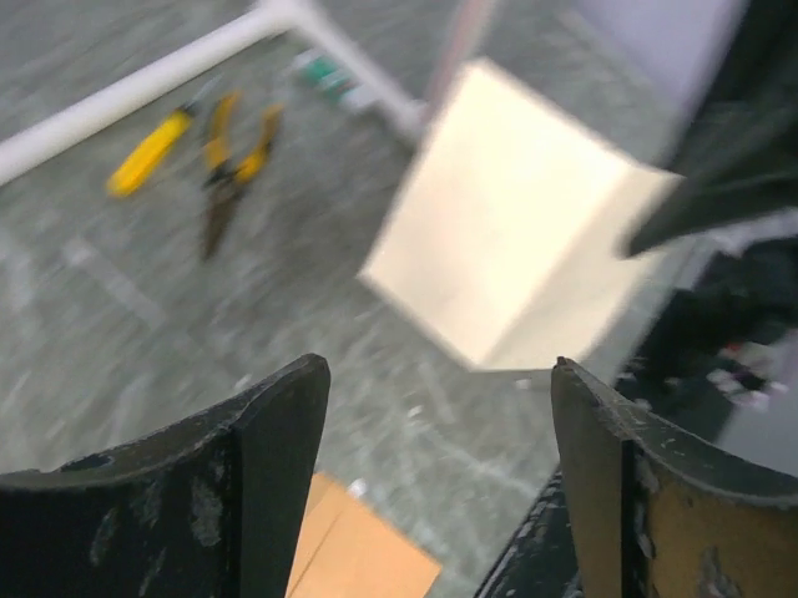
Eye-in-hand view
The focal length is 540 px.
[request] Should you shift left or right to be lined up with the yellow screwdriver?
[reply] left
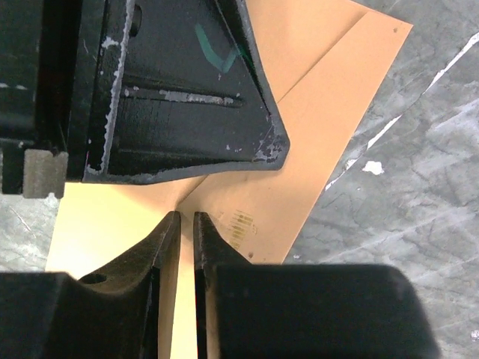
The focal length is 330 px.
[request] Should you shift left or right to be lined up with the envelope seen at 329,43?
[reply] right
